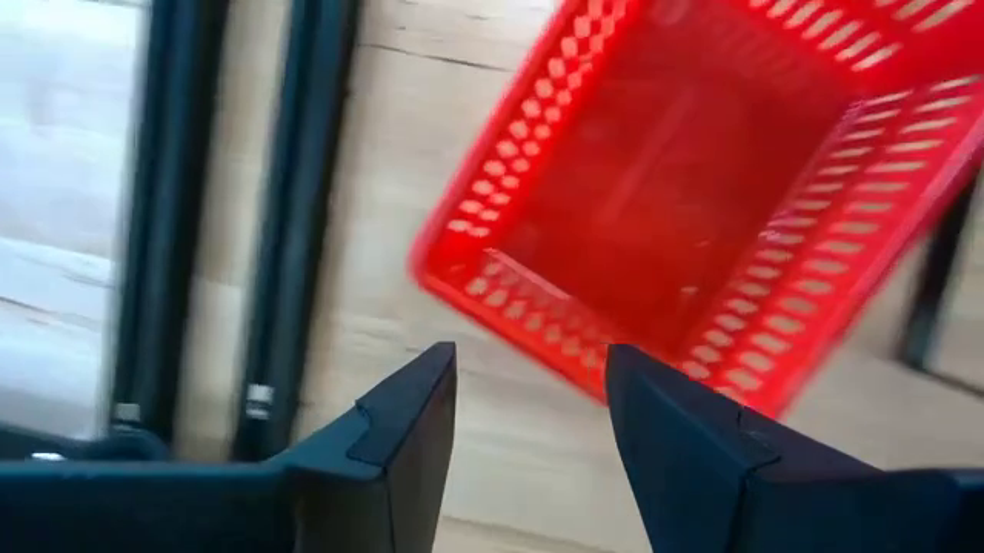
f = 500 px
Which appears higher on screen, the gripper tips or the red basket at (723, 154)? the red basket at (723, 154)
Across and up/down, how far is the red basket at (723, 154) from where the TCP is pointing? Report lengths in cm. right by 7.5 cm and up by 3.7 cm
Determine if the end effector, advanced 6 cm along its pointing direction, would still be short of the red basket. yep
